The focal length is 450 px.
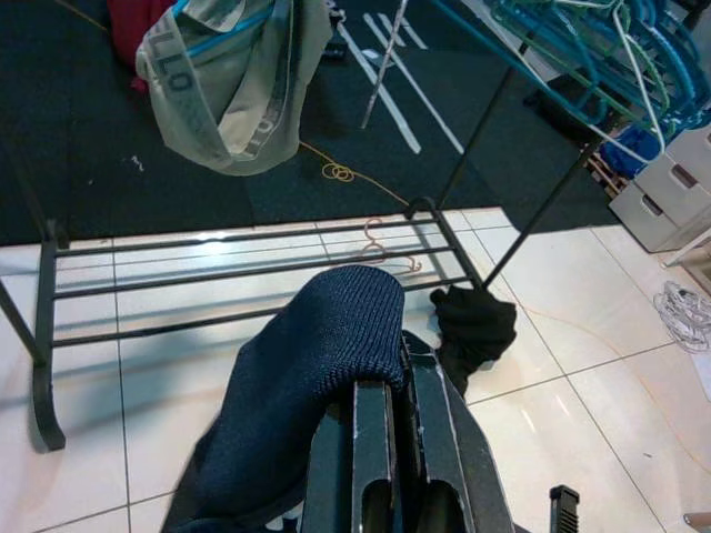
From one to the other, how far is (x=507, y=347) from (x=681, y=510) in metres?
0.54

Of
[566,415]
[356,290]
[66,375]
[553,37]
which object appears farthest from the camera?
[566,415]

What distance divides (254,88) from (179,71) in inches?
4.58

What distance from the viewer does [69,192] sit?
1.07 meters

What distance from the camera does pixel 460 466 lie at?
0.07m

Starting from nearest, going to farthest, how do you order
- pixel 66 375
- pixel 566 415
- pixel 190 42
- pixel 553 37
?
1. pixel 190 42
2. pixel 553 37
3. pixel 66 375
4. pixel 566 415

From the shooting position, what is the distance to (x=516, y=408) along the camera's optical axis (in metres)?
1.09

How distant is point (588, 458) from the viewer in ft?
3.52

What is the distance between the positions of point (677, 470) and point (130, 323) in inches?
52.73

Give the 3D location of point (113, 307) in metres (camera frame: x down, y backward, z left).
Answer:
(0.085, -0.949, 0.528)

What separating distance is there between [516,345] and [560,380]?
14.1 centimetres

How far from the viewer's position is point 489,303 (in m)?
1.10

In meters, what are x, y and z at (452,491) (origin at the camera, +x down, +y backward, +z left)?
(0.032, -0.065, -0.013)

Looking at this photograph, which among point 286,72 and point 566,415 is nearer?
point 286,72

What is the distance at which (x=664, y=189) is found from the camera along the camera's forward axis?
5.117 ft

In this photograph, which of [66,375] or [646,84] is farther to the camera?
[66,375]

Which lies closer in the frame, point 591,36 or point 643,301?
point 591,36

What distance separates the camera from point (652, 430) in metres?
1.18

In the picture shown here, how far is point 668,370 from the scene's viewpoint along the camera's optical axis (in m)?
1.33

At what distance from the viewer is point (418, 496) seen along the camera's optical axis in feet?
0.22

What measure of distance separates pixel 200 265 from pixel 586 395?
3.399 ft

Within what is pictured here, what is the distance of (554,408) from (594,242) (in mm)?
732

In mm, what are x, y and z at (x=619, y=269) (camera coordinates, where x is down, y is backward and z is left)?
(8, -1549, -885)
